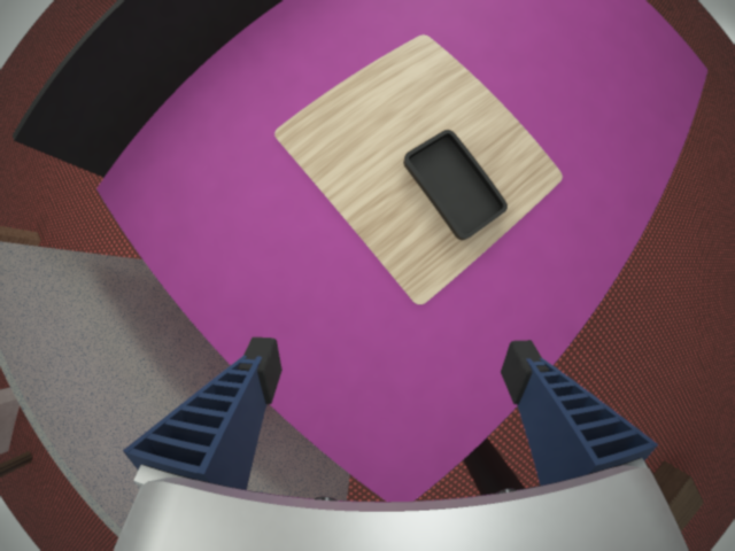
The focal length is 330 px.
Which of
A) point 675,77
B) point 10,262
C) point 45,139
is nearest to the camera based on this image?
point 10,262

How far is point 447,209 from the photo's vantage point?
15.39 inches

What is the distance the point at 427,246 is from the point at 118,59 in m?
0.553

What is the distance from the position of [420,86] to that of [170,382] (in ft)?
1.951

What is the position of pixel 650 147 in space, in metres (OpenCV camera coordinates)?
(0.488, -0.221, 0.393)

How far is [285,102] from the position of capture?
1.329ft

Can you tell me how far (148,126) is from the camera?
410 millimetres

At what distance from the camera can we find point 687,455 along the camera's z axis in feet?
3.945

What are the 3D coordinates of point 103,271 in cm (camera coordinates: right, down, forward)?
(-52.0, -0.8, 50.9)

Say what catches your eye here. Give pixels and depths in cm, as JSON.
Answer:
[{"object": "tray", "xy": [455, 184], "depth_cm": 39.2}]

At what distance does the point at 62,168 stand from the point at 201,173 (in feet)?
6.390

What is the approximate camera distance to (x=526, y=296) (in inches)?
15.39

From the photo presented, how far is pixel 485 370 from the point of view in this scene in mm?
389

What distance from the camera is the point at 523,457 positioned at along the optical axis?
1240 millimetres

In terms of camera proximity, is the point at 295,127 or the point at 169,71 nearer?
the point at 295,127

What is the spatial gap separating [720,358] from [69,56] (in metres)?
3.015

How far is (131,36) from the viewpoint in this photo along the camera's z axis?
0.319 metres

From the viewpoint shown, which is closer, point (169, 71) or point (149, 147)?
point (149, 147)
